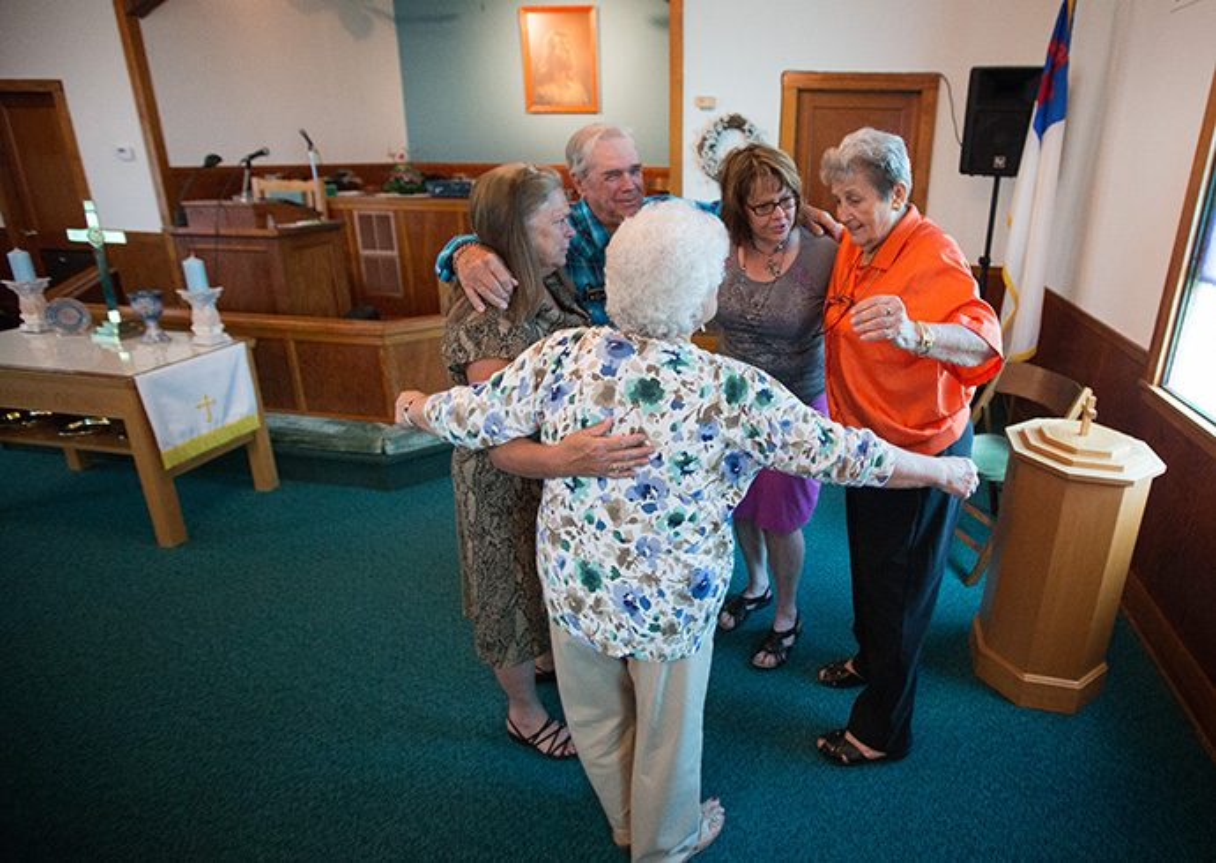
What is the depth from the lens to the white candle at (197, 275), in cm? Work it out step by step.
Opposite edges: (192, 254), (199, 292)
Real span parallel to the image plane ≈ 18.2 cm
Span in pixels = √((199 − 192)² + (292 − 254)²) = 39 px
Focal length ≈ 720 px
Distance from the camera = focal length × real span / span in pixels = 720 × 18.2 / 39 = 336.0 cm
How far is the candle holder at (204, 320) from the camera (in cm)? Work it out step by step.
Opposite edges: (199, 290), (209, 346)
Real span parallel to the image plane ≈ 26.5 cm
Span in pixels = √((209 − 199)² + (346 − 290)²) = 57 px
Distance from the camera = focal length × real span / span in pixels = 720 × 26.5 / 57 = 334.7 cm
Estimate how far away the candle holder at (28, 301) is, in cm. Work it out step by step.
Opposite edges: (25, 280), (26, 332)
Real span parallel to the image plane ≈ 26.2 cm
Span in pixels = √((26 − 25)² + (332 − 280)²) = 52 px
Distance from the camera = focal length × real span / span in pixels = 720 × 26.2 / 52 = 362.8 cm
